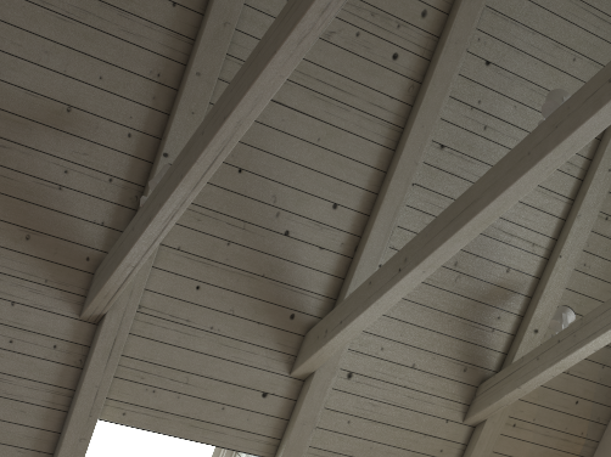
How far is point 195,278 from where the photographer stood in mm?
2793

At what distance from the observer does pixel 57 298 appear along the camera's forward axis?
2.68 metres

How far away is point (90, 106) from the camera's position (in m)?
2.61

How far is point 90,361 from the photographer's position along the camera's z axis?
2703 millimetres

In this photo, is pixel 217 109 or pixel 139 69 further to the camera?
pixel 139 69

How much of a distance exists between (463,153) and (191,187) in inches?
38.2

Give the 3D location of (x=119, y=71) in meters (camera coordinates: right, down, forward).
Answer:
(-0.43, -0.36, 2.62)

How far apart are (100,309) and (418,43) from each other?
106 centimetres

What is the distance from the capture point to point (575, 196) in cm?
314

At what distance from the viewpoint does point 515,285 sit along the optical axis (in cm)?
314

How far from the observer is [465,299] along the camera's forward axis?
10.1 feet

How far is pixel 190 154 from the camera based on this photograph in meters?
2.26

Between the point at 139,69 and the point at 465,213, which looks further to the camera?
the point at 139,69

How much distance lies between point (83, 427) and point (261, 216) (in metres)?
0.71

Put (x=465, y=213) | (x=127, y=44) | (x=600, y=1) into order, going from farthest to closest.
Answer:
1. (x=600, y=1)
2. (x=127, y=44)
3. (x=465, y=213)

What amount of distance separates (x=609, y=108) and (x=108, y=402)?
57.8 inches

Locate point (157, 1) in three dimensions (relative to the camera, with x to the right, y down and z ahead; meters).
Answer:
(-0.34, -0.52, 2.62)

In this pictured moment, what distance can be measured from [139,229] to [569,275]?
4.43 ft

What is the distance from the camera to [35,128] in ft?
8.47

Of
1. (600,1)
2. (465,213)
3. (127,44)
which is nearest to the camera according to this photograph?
(465,213)

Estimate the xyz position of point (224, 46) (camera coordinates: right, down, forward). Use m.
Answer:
(-0.19, -0.42, 2.65)

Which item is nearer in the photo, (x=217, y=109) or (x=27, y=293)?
(x=217, y=109)

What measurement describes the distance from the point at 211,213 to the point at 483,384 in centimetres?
100
